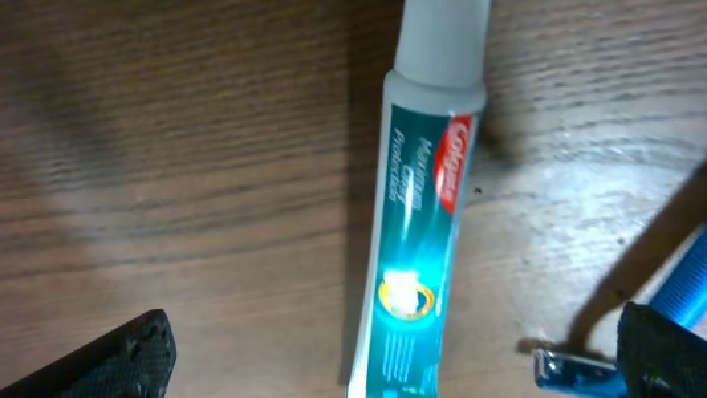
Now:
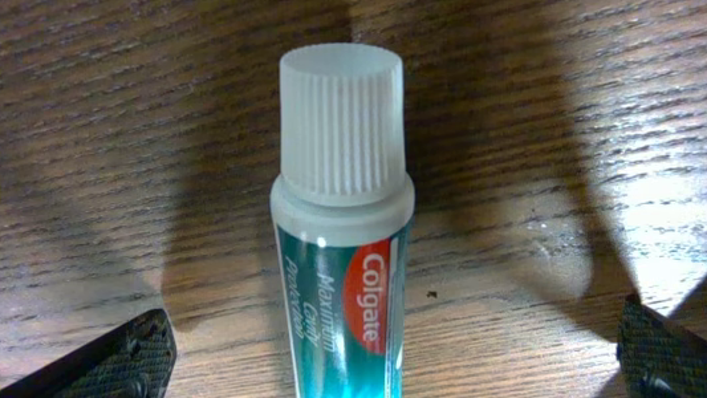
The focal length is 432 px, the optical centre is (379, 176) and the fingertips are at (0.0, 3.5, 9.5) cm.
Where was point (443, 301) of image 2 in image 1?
[485, 197]
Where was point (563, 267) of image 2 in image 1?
[578, 170]
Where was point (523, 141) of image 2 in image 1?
[556, 64]
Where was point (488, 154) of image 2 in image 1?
[531, 74]
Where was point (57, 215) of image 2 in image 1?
[194, 113]
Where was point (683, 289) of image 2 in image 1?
[666, 192]
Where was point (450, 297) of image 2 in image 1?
[491, 194]
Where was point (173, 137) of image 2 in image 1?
[297, 50]
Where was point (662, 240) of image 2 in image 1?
[654, 149]
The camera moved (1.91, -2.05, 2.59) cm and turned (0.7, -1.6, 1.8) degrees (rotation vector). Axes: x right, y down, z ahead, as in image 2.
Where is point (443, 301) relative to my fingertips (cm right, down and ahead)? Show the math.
In image 1: (485, 197)
Lens distortion: small
With the camera's turn undone = (485, 197) rotated by (-0.7, 1.6, -1.8) degrees = (499, 199)
Shift in y = 199 - 301 = -102 px
Pixels from centre = 199 - 176 = 23 px
Depth = (focal length * move down - pixels from centre * move ahead) / shift = (432 * (-2.05) - 23 * 2.59) / (-102) = (-885.6 - 59.57) / (-102) = -945.17 / (-102) = 9.3 cm
Right of the camera = (x - centre x) * depth / focal length = (443 - 379) * 9.3 / 432 = 1.4 cm
Down from the camera = (y - centre y) * depth / focal length = (301 - 176) * 9.3 / 432 = 2.7 cm
From the fingertips = (right, down, depth) - fingertips = (1.4, 2.7, 9.3) - (0.0, 3.5, 9.5) = (1.4, -0.8, -0.2) cm
Would closing now pinch that exact spot? yes
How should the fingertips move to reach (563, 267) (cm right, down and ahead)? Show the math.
In image 1: (578, 170)
Lens distortion: small
With the camera's turn undone = (578, 170) rotated by (-0.7, 1.6, -1.8) degrees = (593, 169)
Shift in y = 169 - 267 = -98 px
Pixels from centre = 169 - 176 = -7 px
Depth = (focal length * move down - pixels from centre * move ahead) / shift = (432 * (-2.05) - (-7) * 2.59) / (-98) = (-885.6 - (-18.13)) / (-98) = -867.47 / (-98) = 8.9 cm
Right of the camera = (x - centre x) * depth / focal length = (563 - 379) * 8.9 / 432 = 3.8 cm
Down from the camera = (y - centre y) * depth / focal length = (267 - 176) * 8.9 / 432 = 1.9 cm
From the fingertips = (right, down, depth) - fingertips = (3.8, 1.9, 8.9) - (0.0, 3.5, 9.5) = (3.8, -1.6, -0.6) cm
Would closing now pinch that exact spot? maybe
